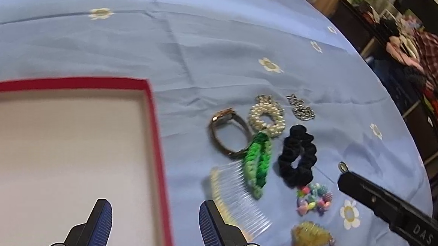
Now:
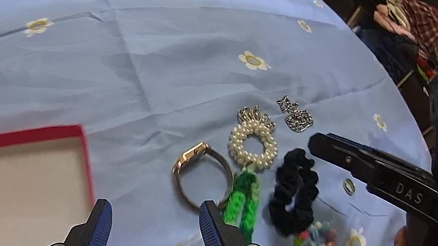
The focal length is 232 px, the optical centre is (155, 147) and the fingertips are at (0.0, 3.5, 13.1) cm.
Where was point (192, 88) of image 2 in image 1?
[223, 75]
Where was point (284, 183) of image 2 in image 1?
[290, 145]
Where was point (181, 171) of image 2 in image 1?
[215, 126]
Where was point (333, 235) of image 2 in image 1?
[329, 196]
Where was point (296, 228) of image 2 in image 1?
[300, 181]
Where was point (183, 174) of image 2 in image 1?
[216, 128]
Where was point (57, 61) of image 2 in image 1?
[120, 40]
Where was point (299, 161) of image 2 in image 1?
[302, 135]
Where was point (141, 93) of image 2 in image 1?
[186, 72]
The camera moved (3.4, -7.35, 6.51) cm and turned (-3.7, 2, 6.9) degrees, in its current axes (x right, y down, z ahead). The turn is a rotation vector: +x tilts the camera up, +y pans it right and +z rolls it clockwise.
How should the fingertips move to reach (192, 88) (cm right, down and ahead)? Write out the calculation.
In image 1: (223, 75)
Lens distortion: too large to triangulate
Estimated depth ≈ 26.1 cm
Right of the camera ≈ 4.2 cm
Down from the camera ≈ -6.8 cm
Offset = (right, down, depth) - fingertips = (4.2, -6.8, 26.1) - (0.0, 3.5, 13.1) = (4.2, -10.3, 13.0) cm
Between the fingers? no
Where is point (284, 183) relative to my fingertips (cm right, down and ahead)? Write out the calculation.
In image 1: (290, 145)
Lens distortion: too large to triangulate
Estimated depth ≈ 19.9 cm
Right of the camera ≈ 12.6 cm
Down from the camera ≈ 3.5 cm
Offset = (right, down, depth) - fingertips = (12.6, 3.5, 19.9) - (0.0, 3.5, 13.1) = (12.6, 0.0, 6.8) cm
Between the fingers? no
